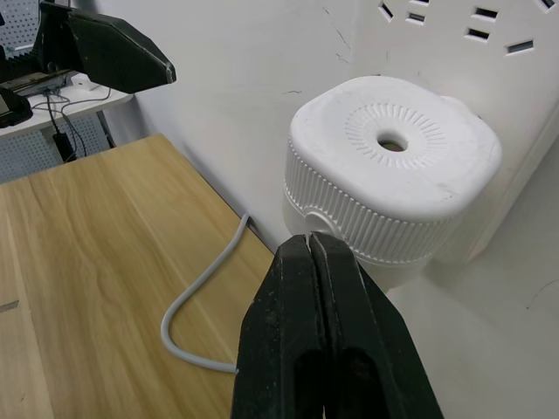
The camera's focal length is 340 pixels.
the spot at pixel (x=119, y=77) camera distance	142 mm
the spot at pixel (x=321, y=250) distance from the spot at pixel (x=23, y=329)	379 mm
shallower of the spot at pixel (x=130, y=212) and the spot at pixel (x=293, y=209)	the spot at pixel (x=293, y=209)
